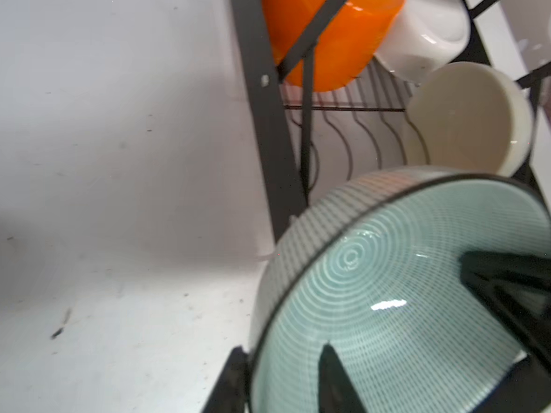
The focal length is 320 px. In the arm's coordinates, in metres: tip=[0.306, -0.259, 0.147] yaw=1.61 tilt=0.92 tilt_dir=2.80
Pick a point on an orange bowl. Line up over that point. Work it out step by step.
Orange bowl: pixel (360, 27)
Spot straight below the gripper: (269, 358)
Error right in the picture ≈ 0.090 m
Error up in the picture ≈ 0.198 m
Picture right, in the arm's axes = (cos(yaw), sin(yaw)) = (cos(1.61), sin(1.61)) = (-0.039, 0.999)
Picture up, in the arm's axes = (-sin(yaw), cos(yaw)) = (-0.999, -0.039)
Move = error right × picture right + error up × picture up = 0.090 × (-0.039, 0.999) + 0.198 × (-0.999, -0.039) = (-0.201, 0.082) m
Goal = tip + move = (0.306, -0.259) + (-0.201, 0.082) = (0.105, -0.177) m
Distance to move = √((-0.201)² + 0.082²) = 0.217 m
Lined up before moving (within 0.02 m)? 0.217 ≥ 0.02, so no
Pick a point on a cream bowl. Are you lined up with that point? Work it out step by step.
Cream bowl: pixel (471, 120)
Spot straight below the gripper: (269, 358)
Error right in the picture ≈ 0.213 m
Error up in the picture ≈ 0.158 m
Picture right, in the arm's axes = (cos(yaw), sin(yaw)) = (cos(1.61), sin(1.61)) = (-0.039, 0.999)
Picture up, in the arm's axes = (-sin(yaw), cos(yaw)) = (-0.999, -0.039)
Move = error right × picture right + error up × picture up = 0.213 × (-0.039, 0.999) + 0.158 × (-0.999, -0.039) = (-0.166, 0.207) m
Goal = tip + move = (0.306, -0.259) + (-0.166, 0.207) = (0.140, -0.052) m
Distance to move = √((-0.166)² + 0.207²) = 0.265 m
Lined up (within 0.02 m)? 0.265 ≥ 0.02, so no
